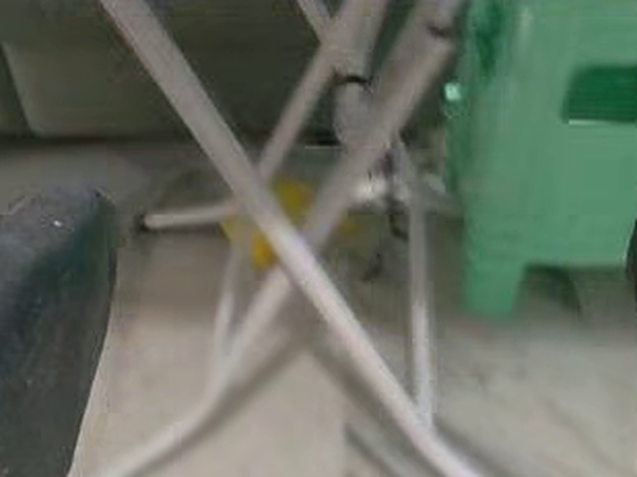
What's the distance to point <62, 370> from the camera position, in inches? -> That's 3.2 in.
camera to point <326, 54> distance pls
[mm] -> Estimated at 940 mm.
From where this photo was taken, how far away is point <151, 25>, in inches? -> I'd say 21.7 in.
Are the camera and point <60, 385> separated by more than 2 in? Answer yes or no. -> yes
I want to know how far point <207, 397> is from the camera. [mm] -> Estimated at 854 mm.
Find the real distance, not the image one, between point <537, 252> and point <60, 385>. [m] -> 0.985 m or so.
